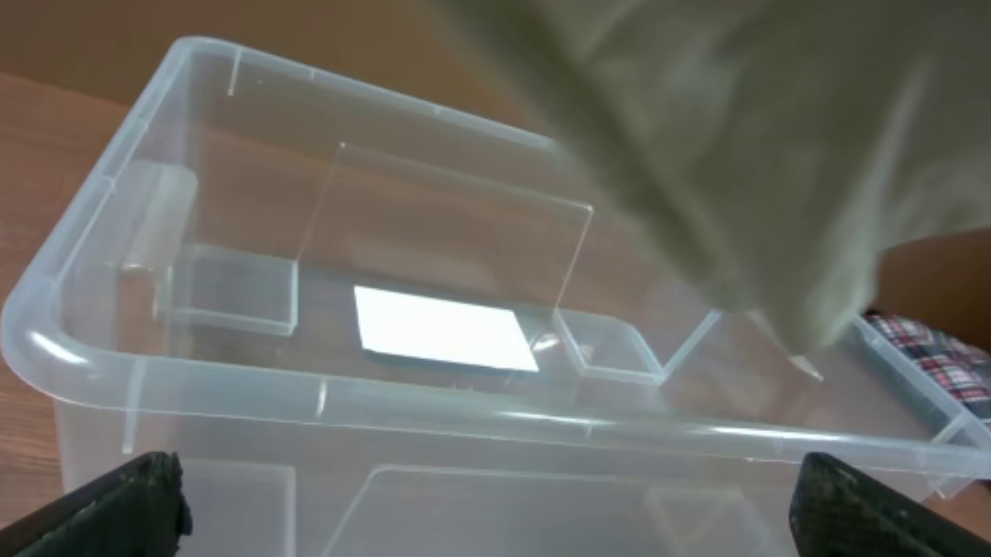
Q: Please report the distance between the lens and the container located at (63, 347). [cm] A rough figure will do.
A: 14 cm or so.
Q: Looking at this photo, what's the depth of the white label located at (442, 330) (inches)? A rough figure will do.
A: Roughly 17 in.
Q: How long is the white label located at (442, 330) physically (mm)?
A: Roughly 121 mm.
